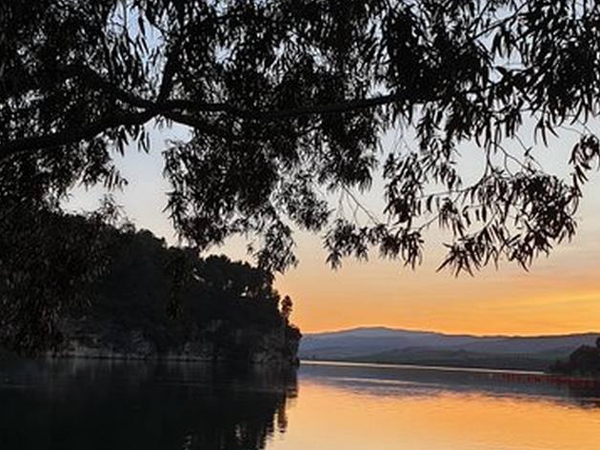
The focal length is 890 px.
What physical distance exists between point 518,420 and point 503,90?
45197mm

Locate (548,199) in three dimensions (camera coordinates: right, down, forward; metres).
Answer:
(2.65, -0.27, 9.70)

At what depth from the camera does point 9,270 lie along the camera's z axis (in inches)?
557

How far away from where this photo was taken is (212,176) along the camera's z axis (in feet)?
44.3

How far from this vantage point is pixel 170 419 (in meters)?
39.7

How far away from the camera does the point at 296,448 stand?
30347mm

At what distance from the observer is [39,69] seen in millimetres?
10013

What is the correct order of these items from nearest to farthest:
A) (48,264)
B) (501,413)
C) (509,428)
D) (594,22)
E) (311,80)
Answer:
(594,22), (311,80), (48,264), (509,428), (501,413)

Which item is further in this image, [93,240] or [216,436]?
[216,436]

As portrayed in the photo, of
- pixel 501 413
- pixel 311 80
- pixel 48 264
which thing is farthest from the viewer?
pixel 501 413

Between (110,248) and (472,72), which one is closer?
(472,72)

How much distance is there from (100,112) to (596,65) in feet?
17.7

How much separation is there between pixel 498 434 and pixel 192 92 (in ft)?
108

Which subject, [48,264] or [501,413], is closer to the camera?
[48,264]

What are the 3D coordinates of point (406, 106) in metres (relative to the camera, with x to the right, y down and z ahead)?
(1.08, -1.21, 9.26)

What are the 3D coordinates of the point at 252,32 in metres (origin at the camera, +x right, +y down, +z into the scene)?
(-0.54, -2.19, 10.34)

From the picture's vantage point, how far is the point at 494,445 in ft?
113

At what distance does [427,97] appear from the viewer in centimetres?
885

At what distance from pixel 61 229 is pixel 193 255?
2.22 metres

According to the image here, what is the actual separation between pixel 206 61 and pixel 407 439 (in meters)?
28.4

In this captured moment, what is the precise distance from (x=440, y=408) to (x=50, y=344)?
47.5 meters

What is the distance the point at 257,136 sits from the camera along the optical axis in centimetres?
1105

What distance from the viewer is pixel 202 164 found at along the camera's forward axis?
1343 cm
